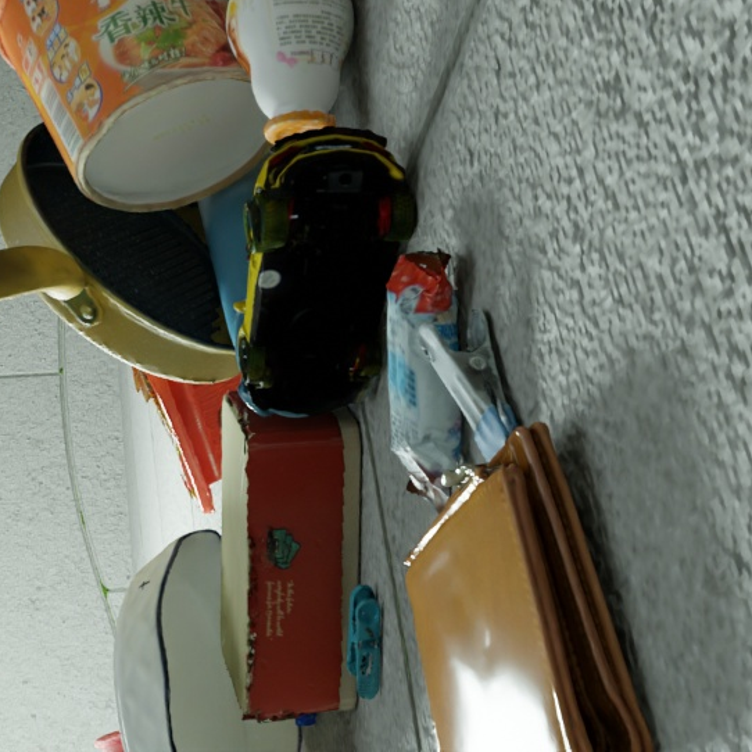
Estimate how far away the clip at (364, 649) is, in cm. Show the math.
Opposite edges: (365, 583), (362, 699)
Actual size across the view ≈ 5.8 cm
Size in pixels = √((365 - 362)² + (699 - 583)²) = 116 px
Focal length ≈ 1270 px
Distance from the camera = focal length × actual size / size in pixels = 1270 × 5.8 / 116 = 63.5 cm
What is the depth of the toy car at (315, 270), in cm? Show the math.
Opposite edges: (337, 126), (318, 414)
Actual size across the view ≈ 13.1 cm
Size in pixels = √((337 - 318)² + (414 - 126)²) = 289 px
Distance from the camera = focal length × actual size / size in pixels = 1270 × 13.1 / 289 = 57.6 cm
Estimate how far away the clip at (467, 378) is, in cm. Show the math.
Opposite edges: (421, 324), (491, 460)
Actual size across the view ≈ 5.4 cm
Size in pixels = √((491 - 421)² + (460 - 324)²) = 153 px
Distance from the camera = focal length × actual size / size in pixels = 1270 × 5.4 / 153 = 44.8 cm
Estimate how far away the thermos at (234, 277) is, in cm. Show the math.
Opposite edges: (229, 184), (269, 414)
Actual size across the view ≈ 13.1 cm
Size in pixels = √((269 - 229)² + (414 - 184)²) = 233 px
Distance from the camera = focal length × actual size / size in pixels = 1270 × 13.1 / 233 = 71.4 cm
